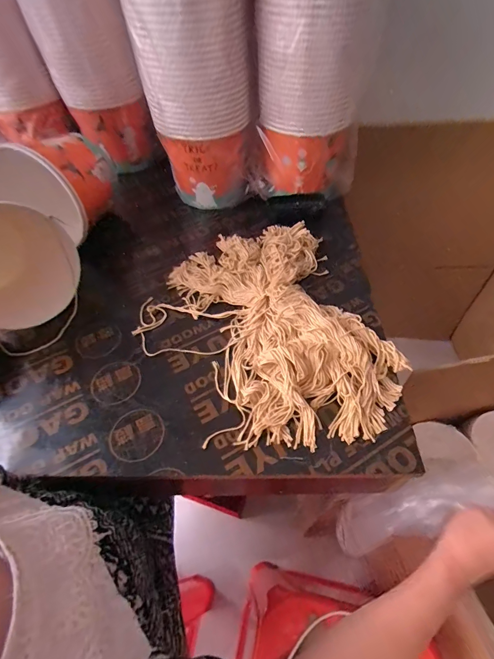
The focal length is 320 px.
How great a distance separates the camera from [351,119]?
544 millimetres

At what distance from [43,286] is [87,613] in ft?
1.622

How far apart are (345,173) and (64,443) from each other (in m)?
0.634

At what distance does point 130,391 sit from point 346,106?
0.542 metres

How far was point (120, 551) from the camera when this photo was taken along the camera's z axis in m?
0.284

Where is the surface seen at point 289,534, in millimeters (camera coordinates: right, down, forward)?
(134, 646, 972)

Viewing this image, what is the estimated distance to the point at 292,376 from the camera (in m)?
0.378

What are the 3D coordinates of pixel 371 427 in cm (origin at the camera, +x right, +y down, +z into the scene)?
(14.2, 11.3, 35.8)

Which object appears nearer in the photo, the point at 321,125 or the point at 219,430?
the point at 219,430

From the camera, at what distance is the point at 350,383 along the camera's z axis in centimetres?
37.2

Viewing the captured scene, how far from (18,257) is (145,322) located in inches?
8.53

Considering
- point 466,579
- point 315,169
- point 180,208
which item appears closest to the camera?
point 466,579

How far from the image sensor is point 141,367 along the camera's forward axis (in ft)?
1.423

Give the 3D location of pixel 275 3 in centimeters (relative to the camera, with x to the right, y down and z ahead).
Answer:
(3.8, -41.9, 44.1)

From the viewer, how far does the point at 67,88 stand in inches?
29.81

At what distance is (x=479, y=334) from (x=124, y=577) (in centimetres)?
129.0

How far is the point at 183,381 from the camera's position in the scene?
1.370ft

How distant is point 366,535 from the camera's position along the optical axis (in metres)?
0.448

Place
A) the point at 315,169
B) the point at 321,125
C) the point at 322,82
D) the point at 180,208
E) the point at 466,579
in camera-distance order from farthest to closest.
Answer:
the point at 180,208, the point at 315,169, the point at 321,125, the point at 322,82, the point at 466,579

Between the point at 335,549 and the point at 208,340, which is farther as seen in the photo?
the point at 335,549

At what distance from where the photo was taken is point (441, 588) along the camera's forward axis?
0.314 metres

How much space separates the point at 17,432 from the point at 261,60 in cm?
61.9

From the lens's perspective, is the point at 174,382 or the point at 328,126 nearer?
the point at 174,382
